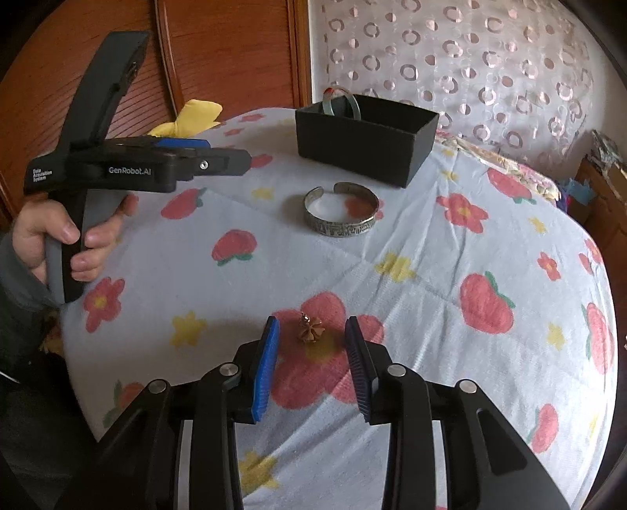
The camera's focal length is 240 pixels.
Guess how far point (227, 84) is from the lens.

Point (227, 84) sits about 0.754m away.

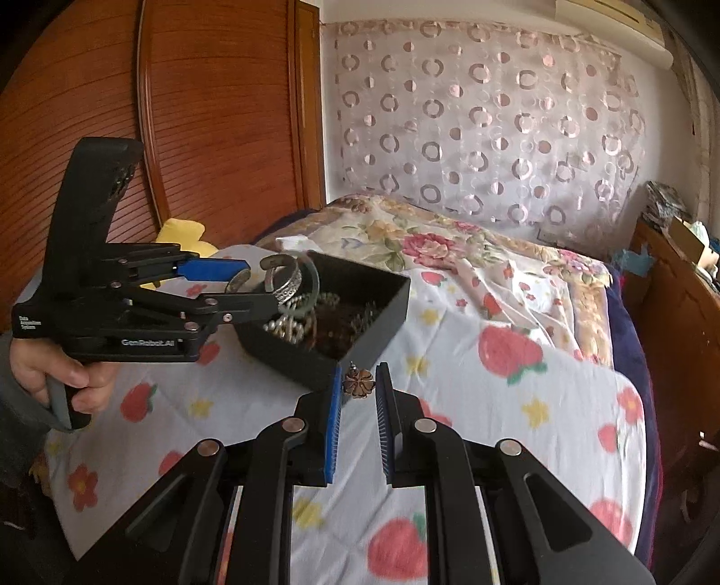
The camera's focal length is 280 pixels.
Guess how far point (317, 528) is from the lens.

Point (317, 528) sits about 0.140m away.

